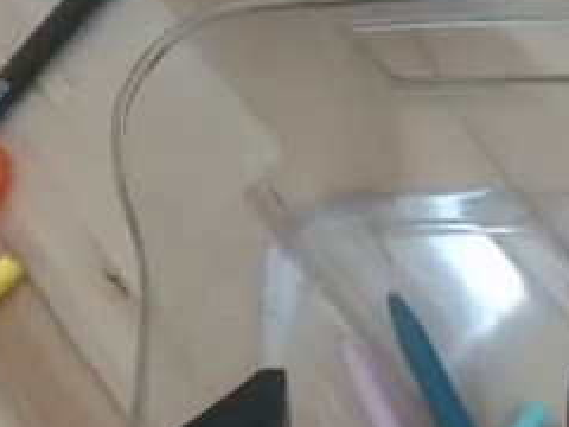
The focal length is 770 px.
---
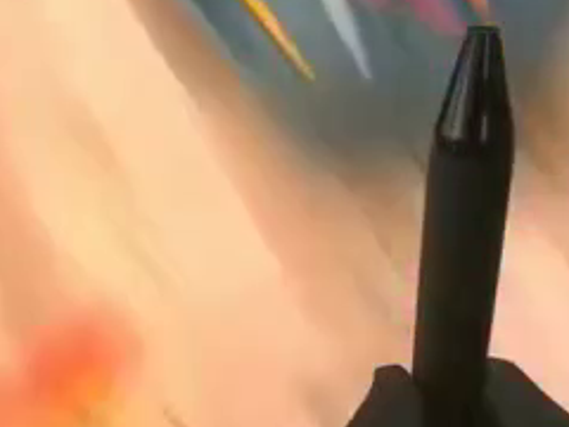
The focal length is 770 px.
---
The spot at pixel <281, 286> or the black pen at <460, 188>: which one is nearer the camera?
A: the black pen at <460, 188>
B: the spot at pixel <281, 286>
A: the black pen at <460, 188>
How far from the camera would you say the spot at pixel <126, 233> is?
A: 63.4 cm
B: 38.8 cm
B: 38.8 cm
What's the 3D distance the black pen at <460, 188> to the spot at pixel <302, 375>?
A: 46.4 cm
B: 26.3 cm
B: 26.3 cm
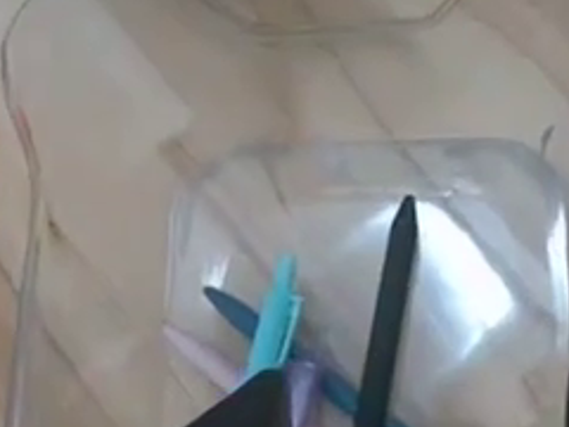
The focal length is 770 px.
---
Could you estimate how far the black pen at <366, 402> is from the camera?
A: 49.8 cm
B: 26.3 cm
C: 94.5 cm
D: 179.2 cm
B: 26.3 cm
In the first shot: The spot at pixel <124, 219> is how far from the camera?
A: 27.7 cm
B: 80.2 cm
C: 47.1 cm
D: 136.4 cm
A: 27.7 cm
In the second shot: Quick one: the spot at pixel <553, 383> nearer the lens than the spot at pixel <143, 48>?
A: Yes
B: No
A: Yes
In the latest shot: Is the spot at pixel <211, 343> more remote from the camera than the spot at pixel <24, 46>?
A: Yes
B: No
B: No
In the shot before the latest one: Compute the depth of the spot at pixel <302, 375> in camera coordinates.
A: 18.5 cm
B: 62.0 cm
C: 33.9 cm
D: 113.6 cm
C: 33.9 cm
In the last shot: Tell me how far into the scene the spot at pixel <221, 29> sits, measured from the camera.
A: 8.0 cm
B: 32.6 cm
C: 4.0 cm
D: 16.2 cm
B: 32.6 cm
